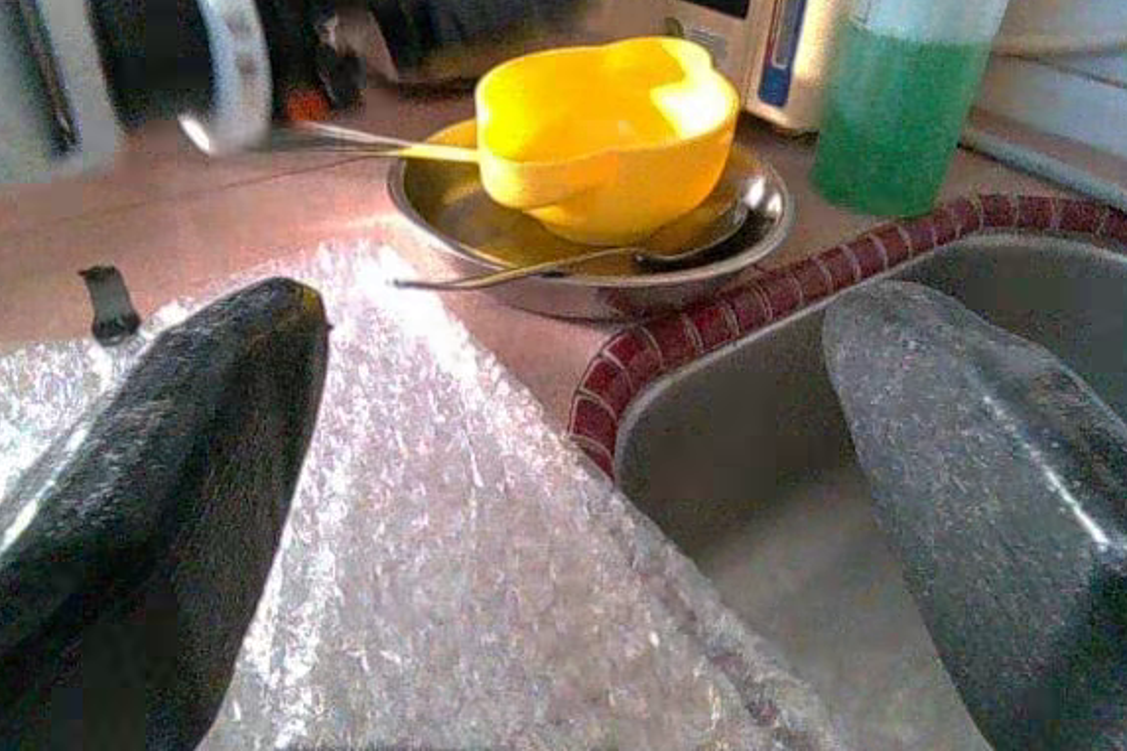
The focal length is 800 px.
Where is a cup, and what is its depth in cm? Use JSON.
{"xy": [609, 131], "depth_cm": 37.2}
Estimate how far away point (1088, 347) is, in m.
0.38
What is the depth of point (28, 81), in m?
0.18
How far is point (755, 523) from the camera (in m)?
0.37
